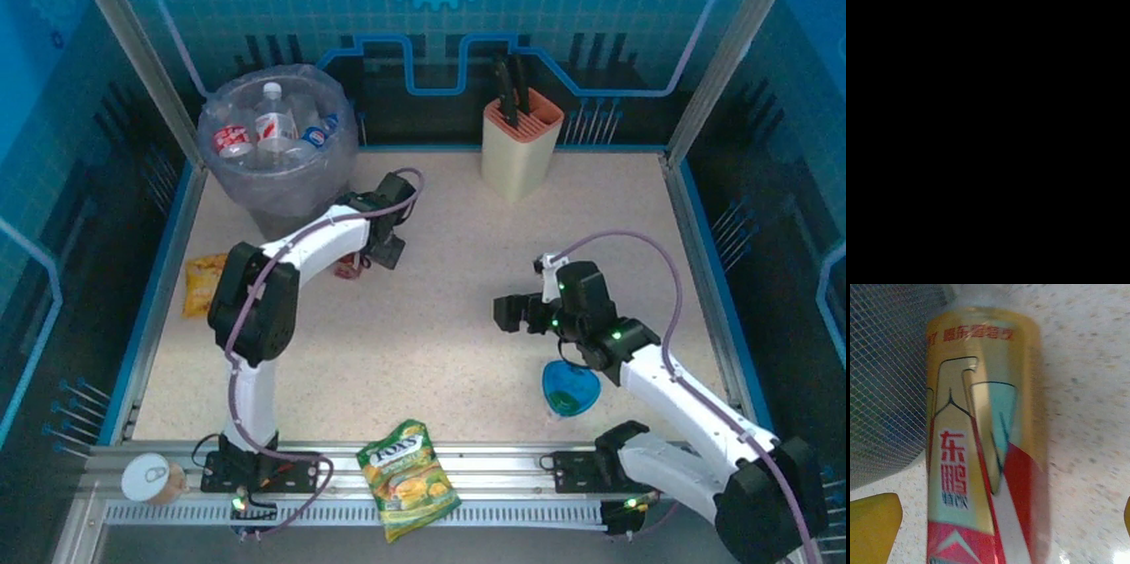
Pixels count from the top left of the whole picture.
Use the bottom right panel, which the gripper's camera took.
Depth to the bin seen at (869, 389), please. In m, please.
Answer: About 0.116 m.
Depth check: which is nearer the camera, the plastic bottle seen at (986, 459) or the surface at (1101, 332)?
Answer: The plastic bottle seen at (986, 459).
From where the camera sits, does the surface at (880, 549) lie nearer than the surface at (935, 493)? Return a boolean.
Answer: True
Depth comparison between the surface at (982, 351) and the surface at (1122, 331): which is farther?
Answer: The surface at (1122, 331).
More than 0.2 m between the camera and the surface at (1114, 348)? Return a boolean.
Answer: False
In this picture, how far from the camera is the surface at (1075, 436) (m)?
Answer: About 0.142 m.
